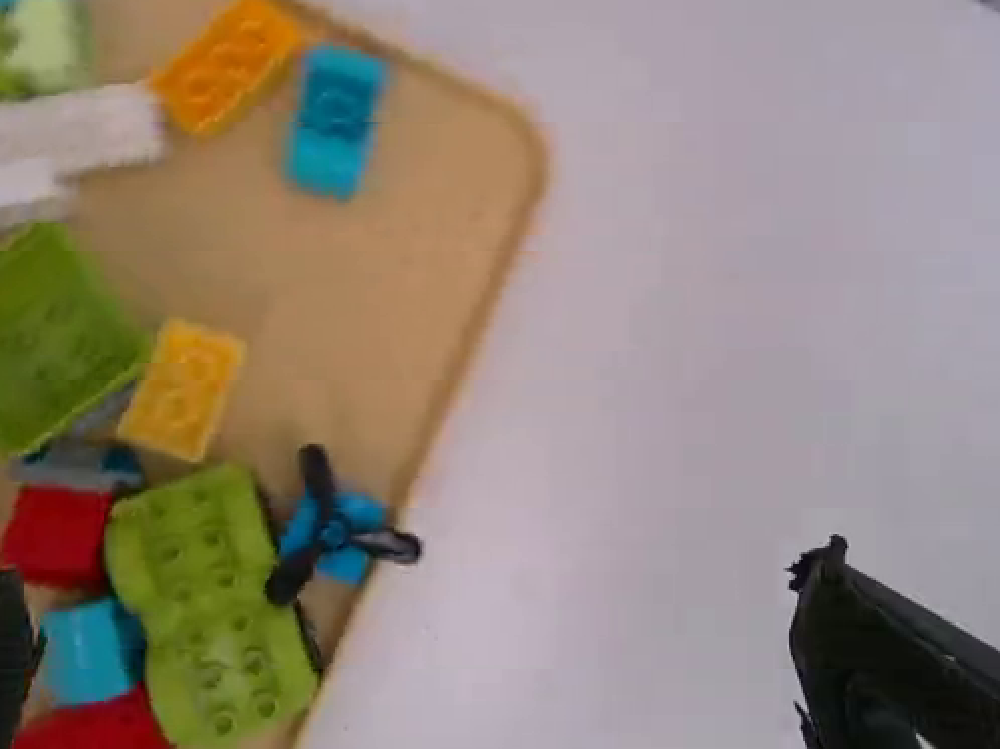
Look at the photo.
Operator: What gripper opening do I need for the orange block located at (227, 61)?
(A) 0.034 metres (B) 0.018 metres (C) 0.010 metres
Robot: (A)
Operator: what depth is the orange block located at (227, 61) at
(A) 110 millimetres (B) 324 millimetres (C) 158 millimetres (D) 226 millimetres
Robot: (B)
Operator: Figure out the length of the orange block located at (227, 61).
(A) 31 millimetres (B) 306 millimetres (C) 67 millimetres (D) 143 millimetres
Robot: (C)
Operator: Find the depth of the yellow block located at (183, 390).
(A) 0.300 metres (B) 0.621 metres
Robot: (A)
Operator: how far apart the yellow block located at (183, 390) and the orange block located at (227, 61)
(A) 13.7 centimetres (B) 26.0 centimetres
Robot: (A)
